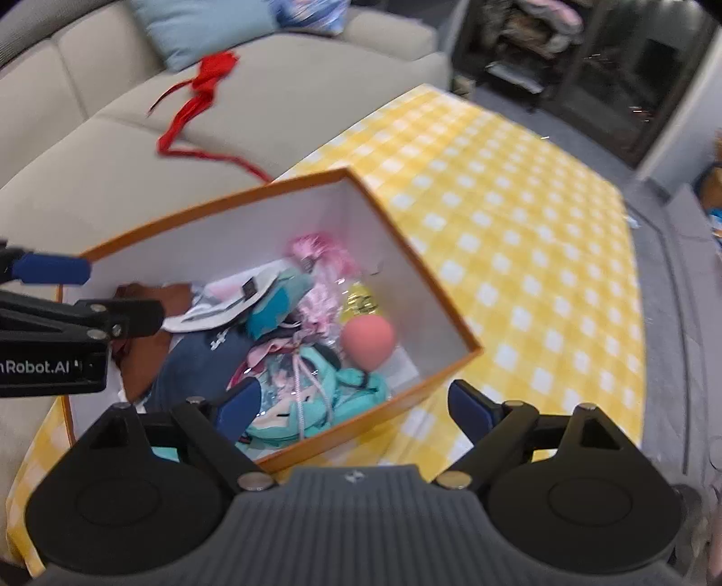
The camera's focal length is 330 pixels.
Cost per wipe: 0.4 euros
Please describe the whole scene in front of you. An open white box holding a jumble of fabric-like items in turquoise, pink, dark blue and brown, along with a rounded pink object, rests on a checked surface. Behind it is a pale sofa with cushions and a red strappy item lying on the seat. Black gripper parts with blue accents fill the bottom and left of the view, and the background on the right is blurry.
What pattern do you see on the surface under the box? It has a yellow and white checked pattern.
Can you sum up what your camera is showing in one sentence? A white box with brown edges, filled with assorted colourful items, sits on a yellow and white checked surface next to a light-coloured sofa, with black gripper parts in the foreground.
Find the distance between the point at (317, 401) and the camera. (Unit: cm) I'd estimate 27.4 centimetres.
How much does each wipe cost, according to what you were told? 0.4 euros
camera to the surface at (498, 90) distance pls
(Unit: cm) Approximately 182.8 centimetres.
What's the as-the-crow-flies distance from the point at (317, 401) to the surface at (455, 156)? (Unit: cm) Roughly 49.9 centimetres.
